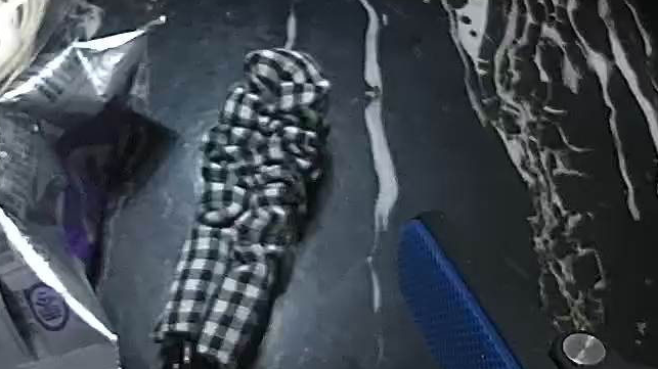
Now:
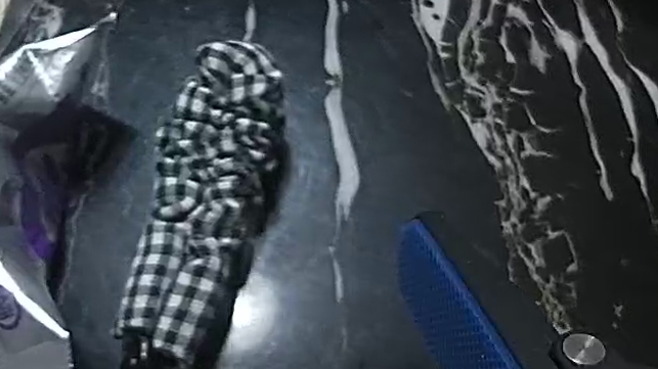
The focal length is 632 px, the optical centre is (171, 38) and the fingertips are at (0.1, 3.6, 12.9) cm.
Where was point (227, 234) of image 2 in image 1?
[272, 241]
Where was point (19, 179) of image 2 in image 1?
[63, 178]
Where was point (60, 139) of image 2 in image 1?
[104, 140]
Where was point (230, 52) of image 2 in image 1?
[280, 60]
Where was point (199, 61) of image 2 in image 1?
[247, 68]
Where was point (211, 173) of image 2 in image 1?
[258, 180]
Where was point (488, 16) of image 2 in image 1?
[524, 35]
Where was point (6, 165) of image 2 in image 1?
[51, 163]
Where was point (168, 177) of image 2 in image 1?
[214, 182]
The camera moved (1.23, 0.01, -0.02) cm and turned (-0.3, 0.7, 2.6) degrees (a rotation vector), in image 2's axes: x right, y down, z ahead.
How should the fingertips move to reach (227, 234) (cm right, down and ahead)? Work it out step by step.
Same point in image 1: (272, 241)
Lens distortion: small
Without the rotation = (272, 241) rotated by (0.3, -0.7, -2.6) degrees = (273, 232)
Disparity in x = 273 - 227 = 46 px
Pixels from centre = 273 - 171 = 102 px
Depth = (focal length × move right - pixels from centre × move ahead) / disparity = (632 × 1.23 - 102 × (-0.02)) / 46 = (777.36 - (-2.04)) / 46 = 779.4 / 46 = 16.9 cm
Right of the camera ≈ 1.5 cm
Down from the camera ≈ 5.4 cm
Offset = (right, down, depth) - fingertips = (1.5, 5.4, 16.9) - (0.1, 3.6, 12.9) = (1.4, 1.8, 4.0) cm
Between the fingers? no
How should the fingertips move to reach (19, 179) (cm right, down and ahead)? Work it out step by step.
Same point in image 1: (63, 178)
Lens distortion: small
Without the rotation = (63, 178) rotated by (0.3, -0.7, -2.6) degrees = (62, 180)
Disparity in x = 62 - 19 = 43 px
Pixels from centre = 62 - 171 = -109 px
Depth = (focal length × move right - pixels from centre × move ahead) / disparity = (632 × 1.23 - (-109) × (-0.02)) / 43 = (777.36 - 2.18) / 43 = 775.18 / 43 = 18.0 cm
Right of the camera ≈ -4.5 cm
Down from the camera ≈ 4.2 cm
Offset = (right, down, depth) - fingertips = (-4.5, 4.2, 18.0) - (0.1, 3.6, 12.9) = (-4.6, 0.6, 5.1) cm
Between the fingers? no
